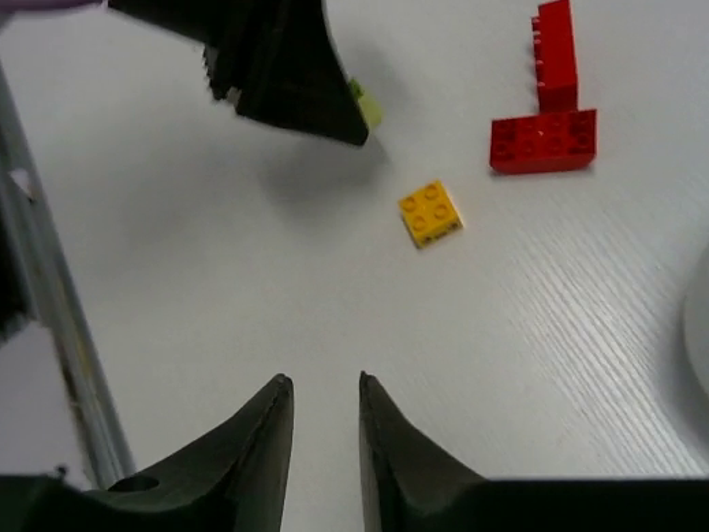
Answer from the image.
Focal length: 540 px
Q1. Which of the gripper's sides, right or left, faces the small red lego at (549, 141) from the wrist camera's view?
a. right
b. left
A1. a. right

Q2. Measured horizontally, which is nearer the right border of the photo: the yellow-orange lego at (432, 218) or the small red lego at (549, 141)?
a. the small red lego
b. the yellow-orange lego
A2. a. the small red lego

